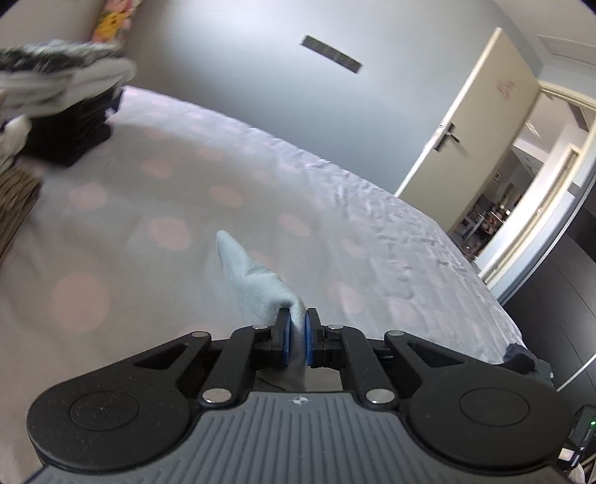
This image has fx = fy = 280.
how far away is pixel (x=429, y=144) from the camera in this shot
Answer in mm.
I'd say 1830 mm.
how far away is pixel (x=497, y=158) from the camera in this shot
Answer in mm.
I'd say 1913 mm.
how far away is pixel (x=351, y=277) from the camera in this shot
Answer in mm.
I'd say 525 mm.
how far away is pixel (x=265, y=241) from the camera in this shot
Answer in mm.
I'd say 478 mm.
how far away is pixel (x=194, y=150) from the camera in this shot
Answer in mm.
I'd say 614 mm.
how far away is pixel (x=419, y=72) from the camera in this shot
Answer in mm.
I'd say 1559 mm.
